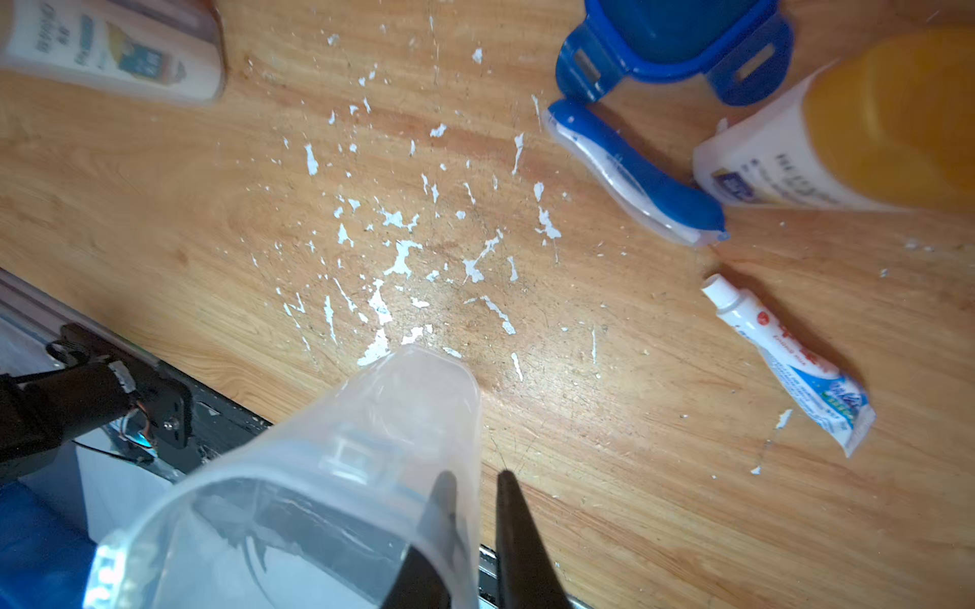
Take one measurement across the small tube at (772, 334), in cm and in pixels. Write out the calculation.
Real size ~ 10.4 cm
Edges: (716, 274), (866, 434)
Size in the image = sqrt((866 - 716)**2 + (434 - 274)**2) = 219 px
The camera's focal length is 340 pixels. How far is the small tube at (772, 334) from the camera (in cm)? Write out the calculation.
Distance = focal length * real size / size in the image = 340 * 10.4 / 219 = 16.1 cm
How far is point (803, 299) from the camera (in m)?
0.173
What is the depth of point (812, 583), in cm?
20.0
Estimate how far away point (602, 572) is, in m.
0.242
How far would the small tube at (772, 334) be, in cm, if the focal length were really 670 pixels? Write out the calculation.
Distance = focal length * real size / size in the image = 670 * 10.4 / 219 = 31.8 cm
